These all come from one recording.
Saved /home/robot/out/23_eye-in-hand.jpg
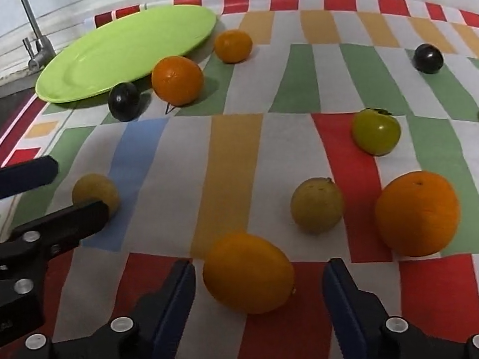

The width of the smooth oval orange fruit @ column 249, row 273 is 1.5 inches.
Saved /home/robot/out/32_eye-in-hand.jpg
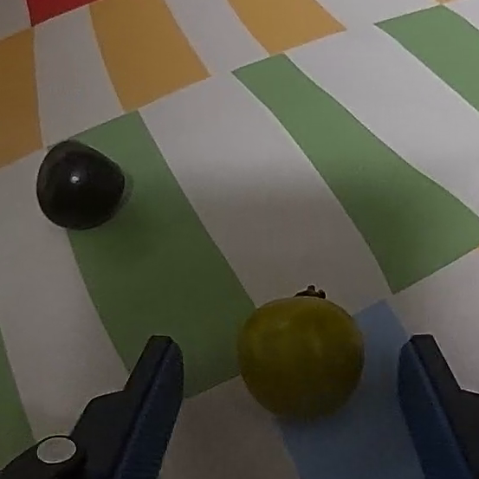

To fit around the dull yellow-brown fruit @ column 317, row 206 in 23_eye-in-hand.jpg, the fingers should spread 1.0 inches.
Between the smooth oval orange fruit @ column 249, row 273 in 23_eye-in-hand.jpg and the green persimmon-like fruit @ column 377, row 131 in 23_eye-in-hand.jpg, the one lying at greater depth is the green persimmon-like fruit.
